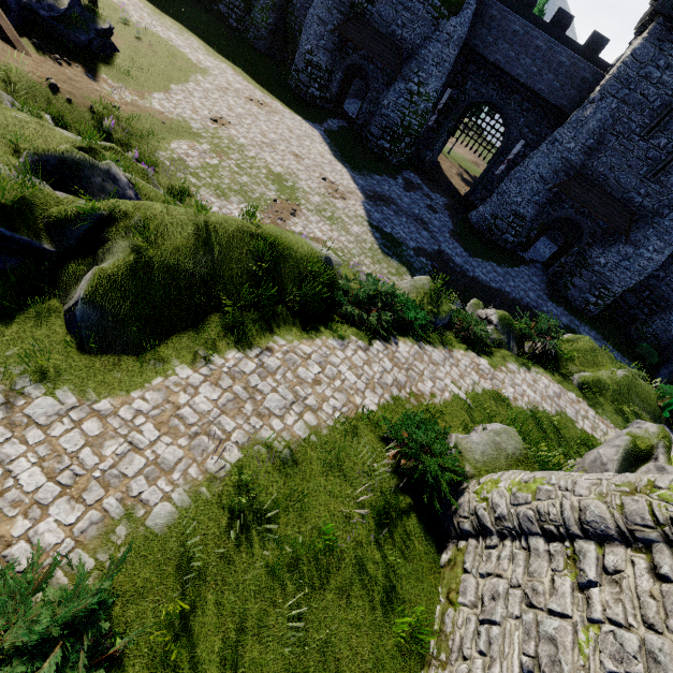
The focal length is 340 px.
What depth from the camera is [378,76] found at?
26.2m

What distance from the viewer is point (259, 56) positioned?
2985cm

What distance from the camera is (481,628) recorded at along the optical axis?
539 centimetres

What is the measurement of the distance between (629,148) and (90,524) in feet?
101

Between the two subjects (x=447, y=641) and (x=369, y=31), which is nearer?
(x=447, y=641)

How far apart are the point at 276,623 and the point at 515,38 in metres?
33.4

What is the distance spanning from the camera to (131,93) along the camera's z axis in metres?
17.7

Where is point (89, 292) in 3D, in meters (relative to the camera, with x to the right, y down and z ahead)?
(-4.75, -0.85, 6.63)

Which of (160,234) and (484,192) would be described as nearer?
(160,234)

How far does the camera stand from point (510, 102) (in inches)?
1007

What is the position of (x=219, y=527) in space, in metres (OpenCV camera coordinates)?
(-1.90, 3.11, 5.61)

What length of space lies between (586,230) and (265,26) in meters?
31.5

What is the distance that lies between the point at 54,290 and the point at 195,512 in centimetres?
541

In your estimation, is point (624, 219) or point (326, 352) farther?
point (624, 219)

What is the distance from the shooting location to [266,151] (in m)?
20.0

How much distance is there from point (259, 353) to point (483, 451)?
5639 millimetres

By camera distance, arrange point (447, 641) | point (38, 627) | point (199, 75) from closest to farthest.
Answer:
point (38, 627) → point (447, 641) → point (199, 75)

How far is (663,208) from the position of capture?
21935 mm

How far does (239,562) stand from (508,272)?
82.0 ft

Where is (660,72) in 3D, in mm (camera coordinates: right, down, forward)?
(18215, -14840, 19134)

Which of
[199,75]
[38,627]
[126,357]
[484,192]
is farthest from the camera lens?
[484,192]

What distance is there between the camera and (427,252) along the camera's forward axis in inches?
827

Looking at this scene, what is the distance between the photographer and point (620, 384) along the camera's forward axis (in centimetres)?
1544
